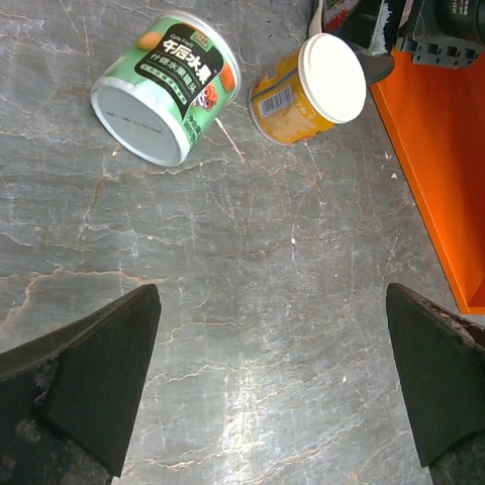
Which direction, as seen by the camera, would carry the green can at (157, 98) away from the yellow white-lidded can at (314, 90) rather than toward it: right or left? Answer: Left.
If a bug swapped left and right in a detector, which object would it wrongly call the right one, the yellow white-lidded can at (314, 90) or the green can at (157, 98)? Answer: The green can.
